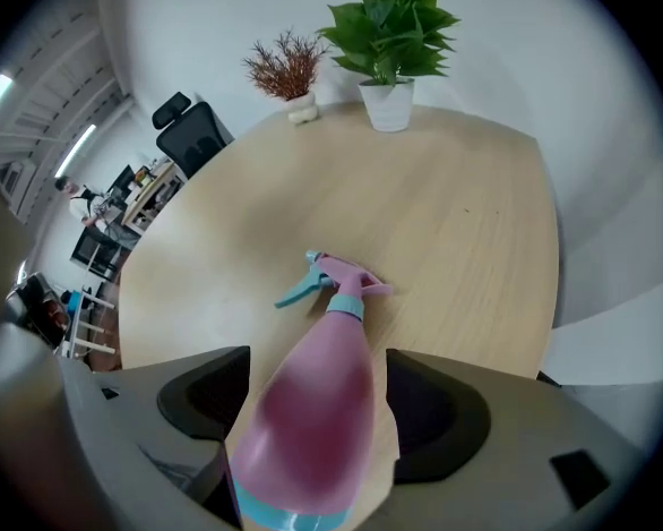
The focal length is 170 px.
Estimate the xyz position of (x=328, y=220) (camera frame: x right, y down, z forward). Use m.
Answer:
(-0.005, -0.086, 0.320)

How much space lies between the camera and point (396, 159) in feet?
1.185

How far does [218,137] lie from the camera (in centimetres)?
119.3

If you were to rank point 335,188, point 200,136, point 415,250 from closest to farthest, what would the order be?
point 415,250
point 335,188
point 200,136

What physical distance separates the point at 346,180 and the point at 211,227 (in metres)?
0.375

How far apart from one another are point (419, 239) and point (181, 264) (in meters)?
0.560

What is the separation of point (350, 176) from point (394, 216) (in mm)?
152

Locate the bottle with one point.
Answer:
(320, 418)

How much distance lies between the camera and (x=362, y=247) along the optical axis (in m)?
0.280

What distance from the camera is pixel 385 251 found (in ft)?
0.879

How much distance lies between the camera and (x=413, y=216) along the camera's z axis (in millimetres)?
285

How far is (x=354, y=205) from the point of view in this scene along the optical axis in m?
0.323

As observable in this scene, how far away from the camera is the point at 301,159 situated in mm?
439

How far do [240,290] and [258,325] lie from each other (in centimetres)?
8.1

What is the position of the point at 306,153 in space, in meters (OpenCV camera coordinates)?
(-0.068, -0.329, 0.446)

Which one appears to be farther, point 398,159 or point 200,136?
point 200,136

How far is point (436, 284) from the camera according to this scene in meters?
0.229

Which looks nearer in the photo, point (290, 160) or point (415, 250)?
point (415, 250)
